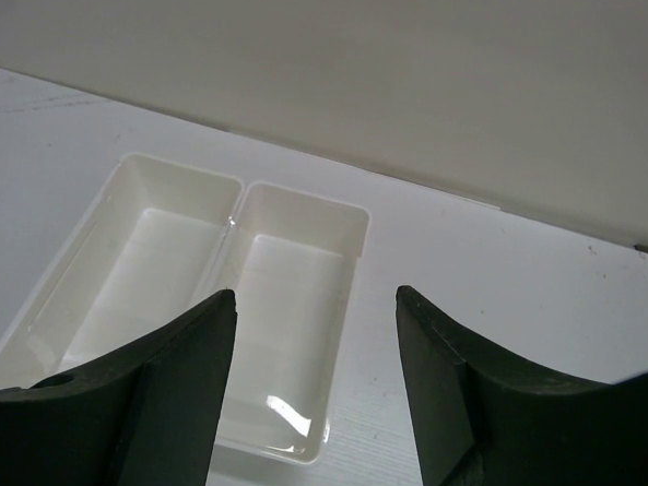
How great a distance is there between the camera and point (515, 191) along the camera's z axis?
1.984 ft

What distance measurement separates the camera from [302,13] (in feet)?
1.500

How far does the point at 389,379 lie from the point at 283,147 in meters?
0.355

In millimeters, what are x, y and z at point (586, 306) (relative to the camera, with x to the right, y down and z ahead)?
(343, 83, 554)

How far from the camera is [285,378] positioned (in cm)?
45.8

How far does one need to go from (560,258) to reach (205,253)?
474 mm

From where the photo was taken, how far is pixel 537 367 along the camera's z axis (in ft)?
0.258

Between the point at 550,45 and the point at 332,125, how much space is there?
10.64 inches

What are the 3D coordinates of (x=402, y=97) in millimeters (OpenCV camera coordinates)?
(95, -175, 517)

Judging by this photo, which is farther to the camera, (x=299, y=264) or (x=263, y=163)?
(x=263, y=163)

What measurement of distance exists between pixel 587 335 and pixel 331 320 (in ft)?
1.063

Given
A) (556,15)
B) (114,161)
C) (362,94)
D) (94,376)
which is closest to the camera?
(94,376)

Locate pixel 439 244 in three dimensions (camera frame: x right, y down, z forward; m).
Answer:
(0.155, 0.001, 0.577)

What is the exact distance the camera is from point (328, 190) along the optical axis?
0.601 m

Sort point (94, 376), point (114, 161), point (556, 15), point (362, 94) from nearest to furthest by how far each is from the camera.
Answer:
point (94, 376)
point (556, 15)
point (362, 94)
point (114, 161)

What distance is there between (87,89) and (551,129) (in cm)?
64.0

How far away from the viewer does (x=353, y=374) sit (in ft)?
1.552

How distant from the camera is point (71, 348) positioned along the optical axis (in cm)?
44.8

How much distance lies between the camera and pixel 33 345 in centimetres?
39.2

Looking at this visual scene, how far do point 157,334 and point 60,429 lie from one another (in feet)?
0.156

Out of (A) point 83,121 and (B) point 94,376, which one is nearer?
(B) point 94,376

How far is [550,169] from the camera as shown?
55.6cm

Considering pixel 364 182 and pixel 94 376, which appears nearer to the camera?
pixel 94 376
